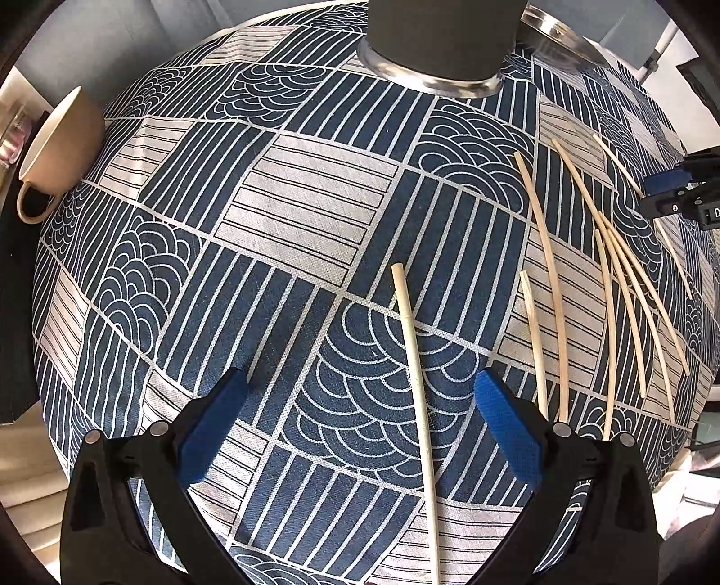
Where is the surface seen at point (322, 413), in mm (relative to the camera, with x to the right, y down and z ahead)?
(-15, 50, 107)

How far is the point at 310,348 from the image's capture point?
0.369 feet

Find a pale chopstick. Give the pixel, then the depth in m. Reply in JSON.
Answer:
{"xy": [414, 360], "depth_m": 0.110}

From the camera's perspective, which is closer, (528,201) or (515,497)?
(515,497)

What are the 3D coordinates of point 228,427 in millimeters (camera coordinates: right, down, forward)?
(-48, 49, 85)

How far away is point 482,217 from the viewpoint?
0.12 meters

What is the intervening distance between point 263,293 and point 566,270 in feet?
0.51

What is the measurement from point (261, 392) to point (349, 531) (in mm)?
80

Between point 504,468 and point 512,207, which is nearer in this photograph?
point 504,468

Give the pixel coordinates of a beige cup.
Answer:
[62, 144]

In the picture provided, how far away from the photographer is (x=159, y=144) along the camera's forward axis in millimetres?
138

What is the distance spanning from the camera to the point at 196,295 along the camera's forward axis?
0.382 ft

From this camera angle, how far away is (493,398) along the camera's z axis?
0.299 ft

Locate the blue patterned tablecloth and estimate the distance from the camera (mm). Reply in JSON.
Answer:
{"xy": [293, 202], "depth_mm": 126}

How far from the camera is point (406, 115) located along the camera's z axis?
5.44 inches

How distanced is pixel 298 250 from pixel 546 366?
0.13 m

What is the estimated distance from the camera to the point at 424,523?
0.311 ft

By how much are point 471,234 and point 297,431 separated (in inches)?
4.68

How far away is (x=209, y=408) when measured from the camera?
7.6 cm
